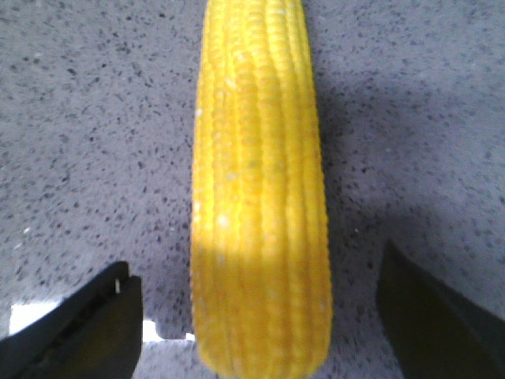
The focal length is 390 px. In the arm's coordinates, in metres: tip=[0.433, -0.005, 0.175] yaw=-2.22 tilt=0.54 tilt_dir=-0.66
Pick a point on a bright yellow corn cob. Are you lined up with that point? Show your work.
Bright yellow corn cob: at (262, 287)
Where the gripper would land: (259, 283)
Offset right in the picture ~ 0.001 m
Offset up in the picture ~ -0.001 m
Picture right, in the arm's axes = (cos(yaw), sin(yaw)) = (cos(-2.22), sin(-2.22)) = (-0.605, -0.797)
Picture up, in the arm's axes = (-sin(yaw), cos(yaw)) = (0.797, -0.605)
Move = offset right * picture right + offset up * picture up = 0.001 * (-0.605, -0.797) + (-0.001) * (0.797, -0.605) = (-0.001, 0.000) m
New position = tip + move = (0.433, -0.005) + (-0.001, 0.000) = (0.432, -0.005) m
Length of the move = sqrt((-0.001)**2 + 0.000**2) = 0.001 m
Lined up (within 0.02 m)? 0.001 < 0.02, so yes
